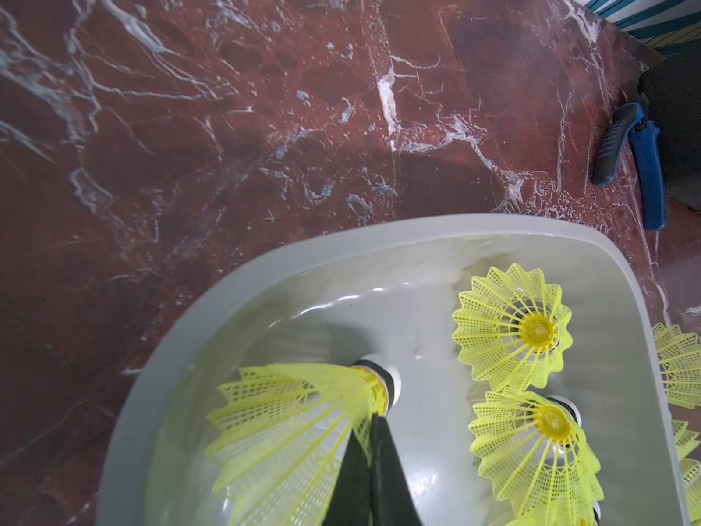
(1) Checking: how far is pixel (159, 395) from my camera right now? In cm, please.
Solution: Roughly 7.2 centimeters.
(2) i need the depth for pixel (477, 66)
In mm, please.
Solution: Roughly 224 millimeters.
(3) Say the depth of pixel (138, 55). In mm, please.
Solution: Roughly 136 millimeters.
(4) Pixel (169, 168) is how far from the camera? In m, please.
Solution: Roughly 0.135 meters.
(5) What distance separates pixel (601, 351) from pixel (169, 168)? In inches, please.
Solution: Roughly 10.4 inches.
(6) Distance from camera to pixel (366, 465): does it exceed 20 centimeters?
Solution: Nope.
